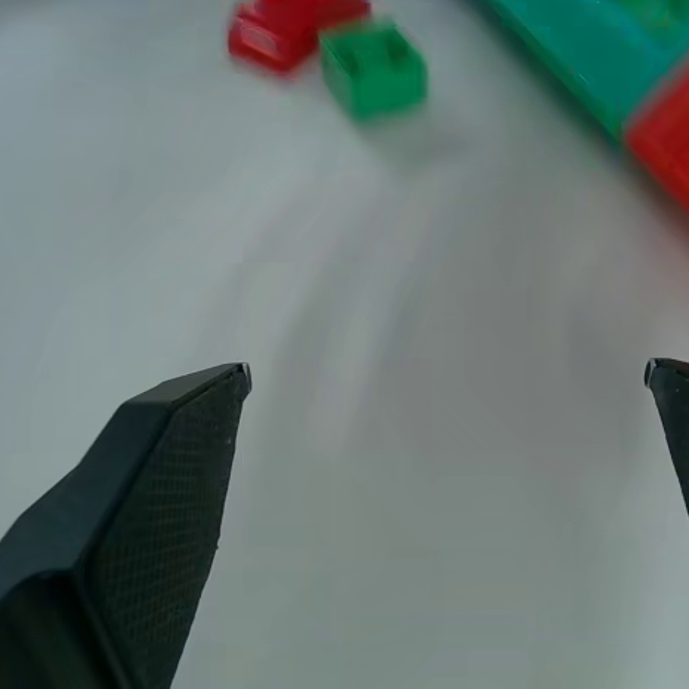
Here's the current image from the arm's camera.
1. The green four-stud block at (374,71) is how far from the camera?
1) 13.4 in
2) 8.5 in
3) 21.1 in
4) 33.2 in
2
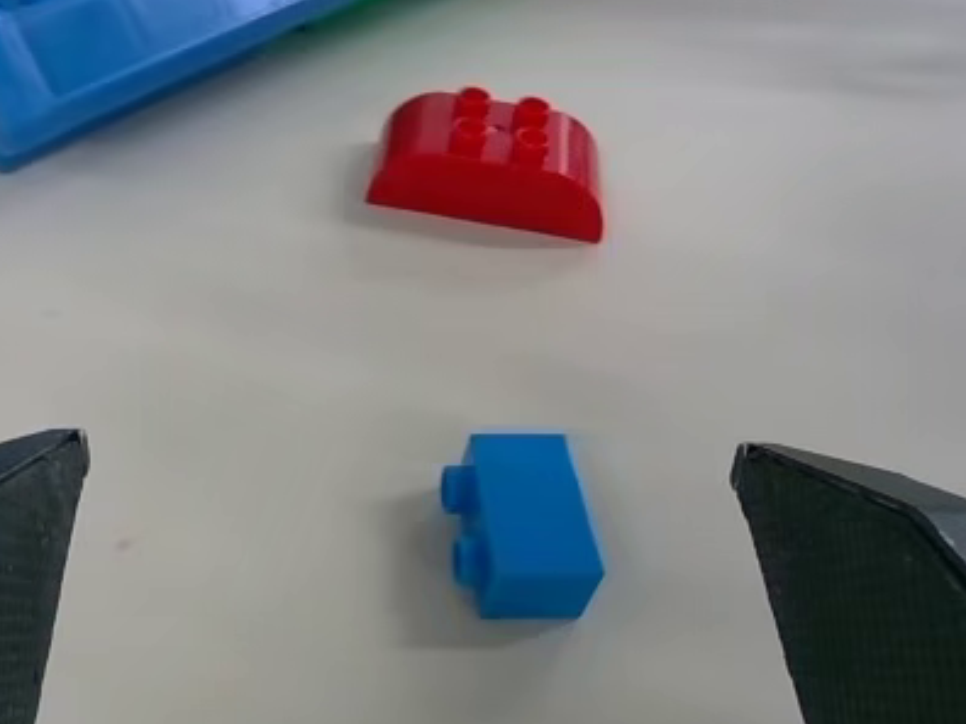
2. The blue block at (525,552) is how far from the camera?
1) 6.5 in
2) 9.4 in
1
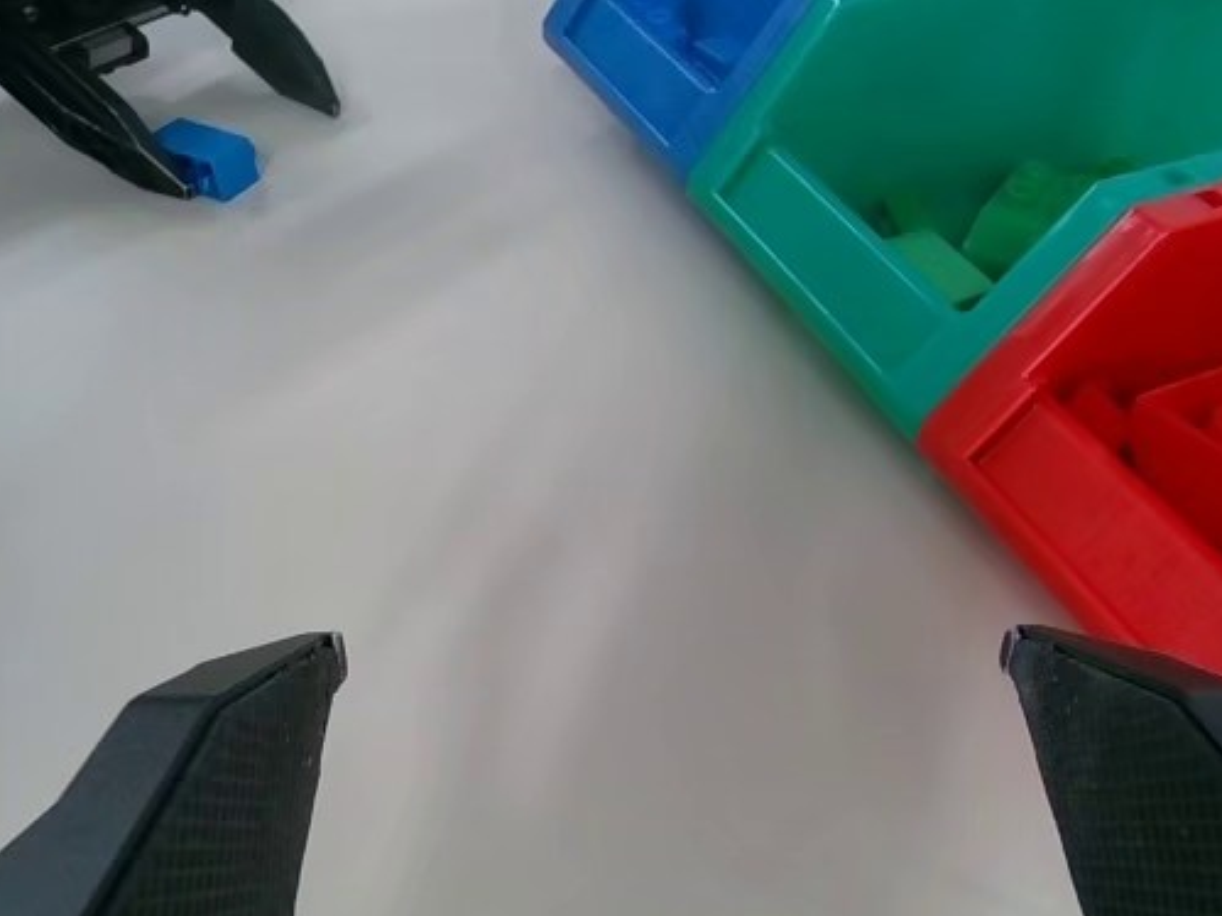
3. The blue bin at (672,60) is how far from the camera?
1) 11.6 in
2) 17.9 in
1
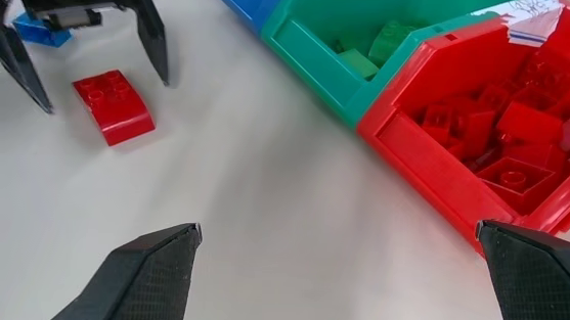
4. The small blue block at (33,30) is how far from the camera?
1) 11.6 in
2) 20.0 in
1
